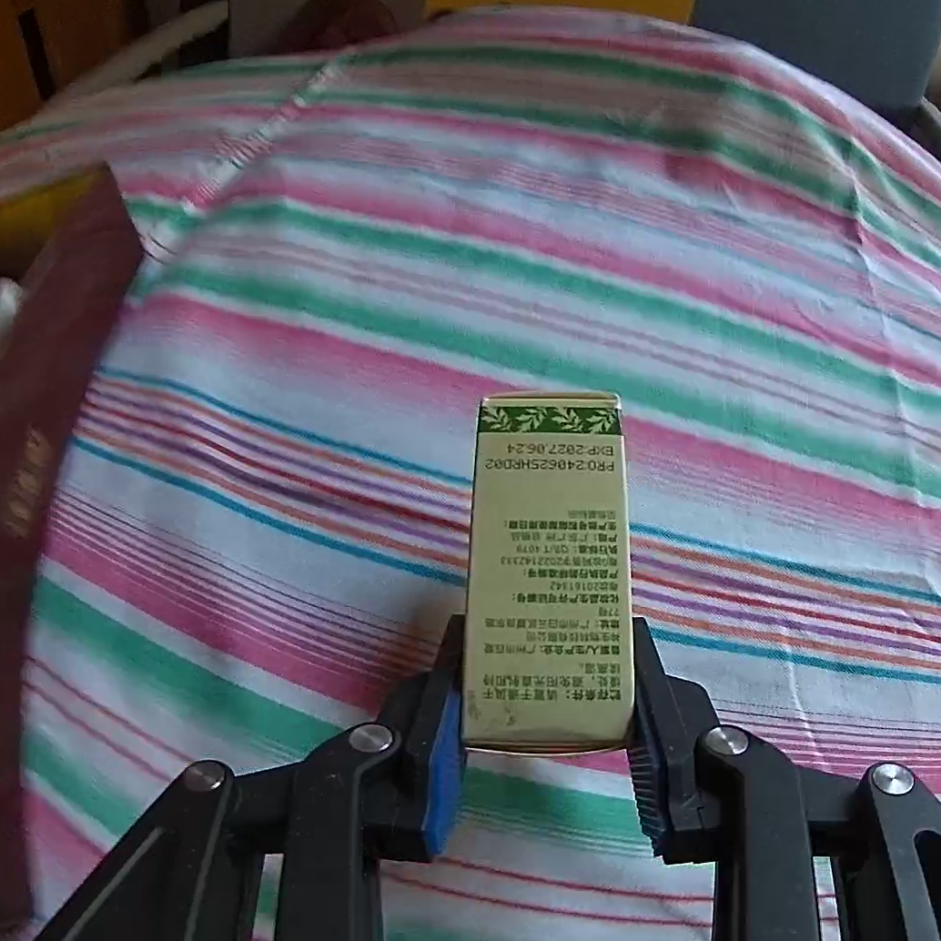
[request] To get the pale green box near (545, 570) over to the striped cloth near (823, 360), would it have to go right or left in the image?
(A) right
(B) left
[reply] (A) right
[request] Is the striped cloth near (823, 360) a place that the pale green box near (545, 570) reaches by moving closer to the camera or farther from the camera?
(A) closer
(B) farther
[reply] (B) farther
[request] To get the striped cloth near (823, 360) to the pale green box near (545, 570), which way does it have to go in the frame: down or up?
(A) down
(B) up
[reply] (A) down
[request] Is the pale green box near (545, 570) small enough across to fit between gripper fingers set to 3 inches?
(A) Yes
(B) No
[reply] (A) Yes
